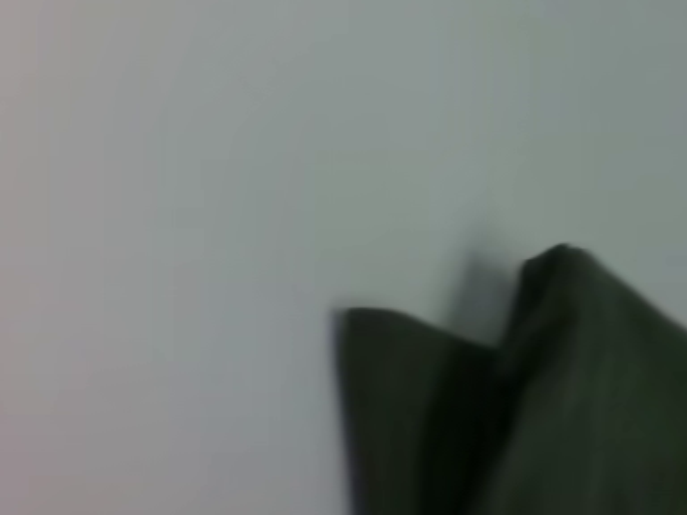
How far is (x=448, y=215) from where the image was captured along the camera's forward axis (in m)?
0.30

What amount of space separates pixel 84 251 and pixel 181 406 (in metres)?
0.04

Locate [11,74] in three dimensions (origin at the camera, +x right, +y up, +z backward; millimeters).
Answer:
(-67, 37, -227)

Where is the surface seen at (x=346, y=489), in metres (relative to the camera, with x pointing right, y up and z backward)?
(0.001, -0.051, -0.242)

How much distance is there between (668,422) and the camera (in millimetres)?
312

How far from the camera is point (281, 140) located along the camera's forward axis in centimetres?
27.0

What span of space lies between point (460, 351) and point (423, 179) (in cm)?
5.1

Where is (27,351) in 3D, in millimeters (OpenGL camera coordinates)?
(-58, -17, -208)

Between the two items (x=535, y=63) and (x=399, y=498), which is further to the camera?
(x=535, y=63)

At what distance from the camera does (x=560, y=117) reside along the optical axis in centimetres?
35.5

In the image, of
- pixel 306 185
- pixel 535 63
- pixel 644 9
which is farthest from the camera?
pixel 644 9

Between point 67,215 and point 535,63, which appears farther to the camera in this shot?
point 535,63

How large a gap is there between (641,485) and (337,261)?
107mm

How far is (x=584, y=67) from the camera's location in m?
0.38

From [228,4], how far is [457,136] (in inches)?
3.12

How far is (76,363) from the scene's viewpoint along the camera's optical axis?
0.699ft

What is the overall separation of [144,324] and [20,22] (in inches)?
2.72

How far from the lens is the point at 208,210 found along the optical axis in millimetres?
247

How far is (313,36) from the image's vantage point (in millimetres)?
292

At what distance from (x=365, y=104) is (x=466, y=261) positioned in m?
0.05

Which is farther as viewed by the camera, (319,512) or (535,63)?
(535,63)

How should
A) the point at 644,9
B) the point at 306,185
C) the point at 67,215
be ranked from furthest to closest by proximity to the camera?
the point at 644,9 > the point at 306,185 > the point at 67,215

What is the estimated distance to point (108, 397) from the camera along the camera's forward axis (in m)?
0.21
